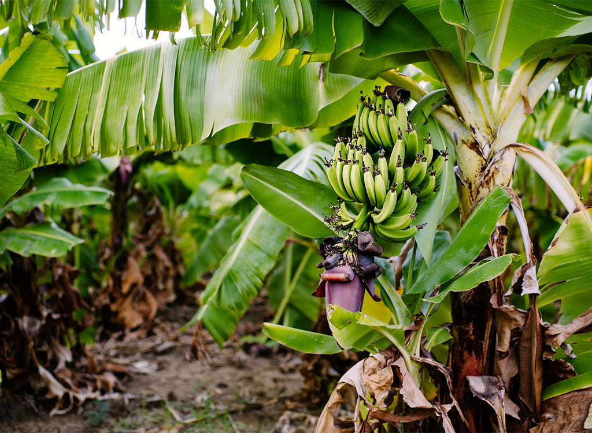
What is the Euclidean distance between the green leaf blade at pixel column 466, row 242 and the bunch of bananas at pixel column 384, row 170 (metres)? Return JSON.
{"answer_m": 0.40}
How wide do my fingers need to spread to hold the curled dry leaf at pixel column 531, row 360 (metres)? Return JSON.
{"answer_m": 0.08}
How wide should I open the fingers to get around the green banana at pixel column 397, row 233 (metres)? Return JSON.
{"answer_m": 0.04}
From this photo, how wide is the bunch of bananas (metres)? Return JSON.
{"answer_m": 0.43}
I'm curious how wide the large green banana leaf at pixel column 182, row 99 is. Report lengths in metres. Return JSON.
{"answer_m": 0.43}
